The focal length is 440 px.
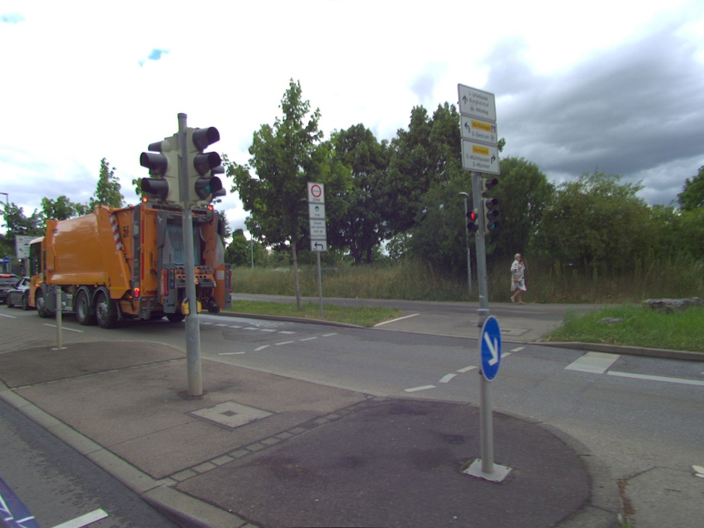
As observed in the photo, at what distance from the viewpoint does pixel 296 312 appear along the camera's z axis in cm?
1485

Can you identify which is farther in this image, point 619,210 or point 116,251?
point 619,210

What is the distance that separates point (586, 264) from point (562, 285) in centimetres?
166

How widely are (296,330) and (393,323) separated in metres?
2.54

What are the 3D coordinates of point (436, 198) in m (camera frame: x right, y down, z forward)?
(3.73, -2.82, 19.61)

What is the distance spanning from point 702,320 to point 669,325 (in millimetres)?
660

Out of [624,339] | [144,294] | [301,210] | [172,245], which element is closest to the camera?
[624,339]

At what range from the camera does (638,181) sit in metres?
15.3

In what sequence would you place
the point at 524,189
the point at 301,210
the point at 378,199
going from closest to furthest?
the point at 301,210 < the point at 524,189 < the point at 378,199

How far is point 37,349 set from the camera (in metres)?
8.83

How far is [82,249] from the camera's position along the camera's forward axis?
12.8m

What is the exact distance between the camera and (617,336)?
8.15 m

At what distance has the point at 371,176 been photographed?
977 inches

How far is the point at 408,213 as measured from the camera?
74.4ft

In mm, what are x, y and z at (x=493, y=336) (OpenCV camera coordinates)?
(2981, 1484, 9386)

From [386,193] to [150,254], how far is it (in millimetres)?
15008

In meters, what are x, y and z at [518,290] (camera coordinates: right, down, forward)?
(5.60, 0.86, 14.99)

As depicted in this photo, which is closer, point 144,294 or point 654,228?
point 144,294

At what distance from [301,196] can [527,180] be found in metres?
8.83

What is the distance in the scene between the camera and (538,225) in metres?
17.1

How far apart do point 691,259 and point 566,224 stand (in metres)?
3.82

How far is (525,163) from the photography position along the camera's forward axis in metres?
17.4

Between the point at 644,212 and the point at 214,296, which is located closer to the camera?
the point at 214,296
